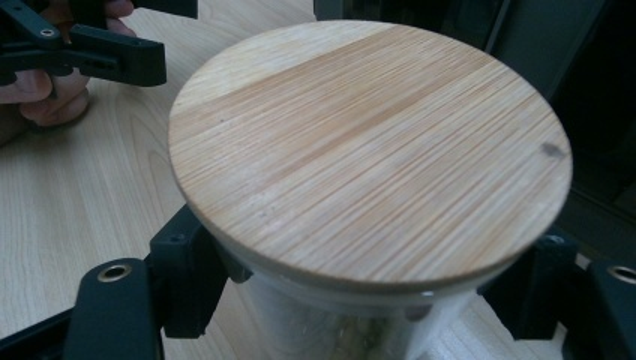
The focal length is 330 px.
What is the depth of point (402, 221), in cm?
5.0
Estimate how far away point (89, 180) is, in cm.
23.2
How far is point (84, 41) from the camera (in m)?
0.163
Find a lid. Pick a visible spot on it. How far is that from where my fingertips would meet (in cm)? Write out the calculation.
Where the fingertips would meet: at (343, 198), depth ≈ 11.2 cm
Lid: at (366, 149), depth ≈ 6.0 cm
Forward = object depth − fingertip depth = 6.0 − 11.2 = -5.2 cm
Right of the fingertips ≈ 0.0 cm
Down from the fingertips ≈ -1.2 cm
Straight-line distance = √(forward² + right² + down²) = √((-5.2)² + 0.0² + (-1.2)²) = 5.3 cm
